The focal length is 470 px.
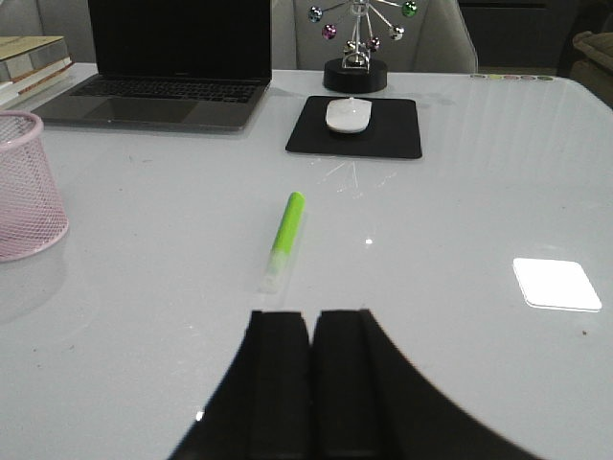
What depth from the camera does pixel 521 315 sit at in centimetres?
34.2

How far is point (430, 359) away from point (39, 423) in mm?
237

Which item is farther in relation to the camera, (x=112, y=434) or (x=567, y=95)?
(x=567, y=95)

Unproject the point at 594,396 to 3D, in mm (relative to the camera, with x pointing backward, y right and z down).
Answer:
(-285, 174, 106)

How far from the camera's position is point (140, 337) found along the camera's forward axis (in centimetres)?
32.4

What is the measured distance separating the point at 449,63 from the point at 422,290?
669 mm

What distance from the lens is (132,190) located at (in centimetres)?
49.6

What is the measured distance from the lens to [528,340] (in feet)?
1.054

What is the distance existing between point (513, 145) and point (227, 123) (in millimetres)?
367

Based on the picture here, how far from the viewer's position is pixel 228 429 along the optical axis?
0.075 meters

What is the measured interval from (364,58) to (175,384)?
619 mm

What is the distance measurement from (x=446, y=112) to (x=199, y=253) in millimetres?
448

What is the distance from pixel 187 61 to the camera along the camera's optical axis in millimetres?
794

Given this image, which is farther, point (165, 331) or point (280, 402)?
point (165, 331)

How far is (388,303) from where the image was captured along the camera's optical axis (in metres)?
0.352

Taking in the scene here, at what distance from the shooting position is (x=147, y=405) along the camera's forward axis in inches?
11.01

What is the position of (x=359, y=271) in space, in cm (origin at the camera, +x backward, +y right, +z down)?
(-38.4, 4.6, 4.3)

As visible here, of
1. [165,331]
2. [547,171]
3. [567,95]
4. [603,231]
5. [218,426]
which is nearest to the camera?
[218,426]

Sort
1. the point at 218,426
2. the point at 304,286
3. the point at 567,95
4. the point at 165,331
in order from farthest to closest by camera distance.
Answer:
1. the point at 567,95
2. the point at 304,286
3. the point at 165,331
4. the point at 218,426

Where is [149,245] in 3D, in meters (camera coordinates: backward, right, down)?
(-0.413, -0.134, 0.023)

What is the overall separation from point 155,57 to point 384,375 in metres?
0.814

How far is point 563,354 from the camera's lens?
0.312 metres

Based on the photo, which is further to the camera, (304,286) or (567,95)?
(567,95)
